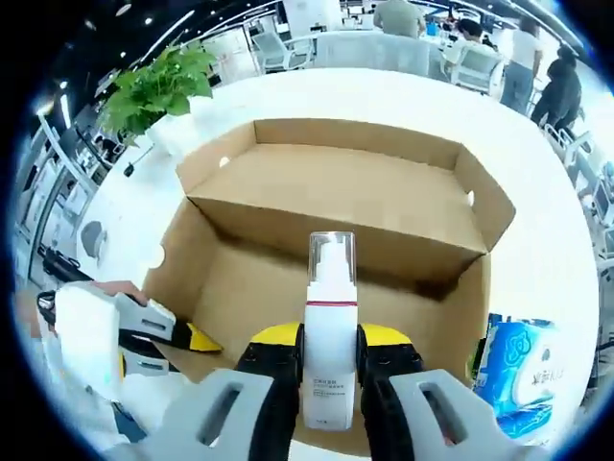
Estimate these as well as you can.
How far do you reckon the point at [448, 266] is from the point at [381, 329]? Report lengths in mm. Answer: Roughly 102 millimetres
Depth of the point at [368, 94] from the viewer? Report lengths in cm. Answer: Roughly 42.6 centimetres
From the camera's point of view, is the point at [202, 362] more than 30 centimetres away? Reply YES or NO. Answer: NO
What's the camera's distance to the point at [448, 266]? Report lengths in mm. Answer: Roughly 153 millimetres
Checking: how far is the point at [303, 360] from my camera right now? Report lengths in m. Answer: Roughly 0.094 metres
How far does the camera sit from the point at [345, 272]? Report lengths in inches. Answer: Roughly 4.5 inches
